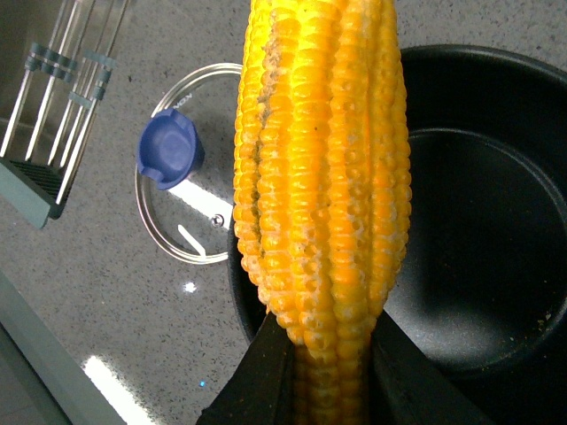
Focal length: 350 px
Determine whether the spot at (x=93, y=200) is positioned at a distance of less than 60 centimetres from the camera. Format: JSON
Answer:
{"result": true}
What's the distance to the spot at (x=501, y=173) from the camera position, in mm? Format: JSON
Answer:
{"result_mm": 191}
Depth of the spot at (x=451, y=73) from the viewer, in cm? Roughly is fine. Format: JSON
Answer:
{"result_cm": 15}
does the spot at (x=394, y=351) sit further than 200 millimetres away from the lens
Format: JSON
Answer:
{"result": false}
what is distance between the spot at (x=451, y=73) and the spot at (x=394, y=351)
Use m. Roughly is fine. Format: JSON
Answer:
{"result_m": 0.13}
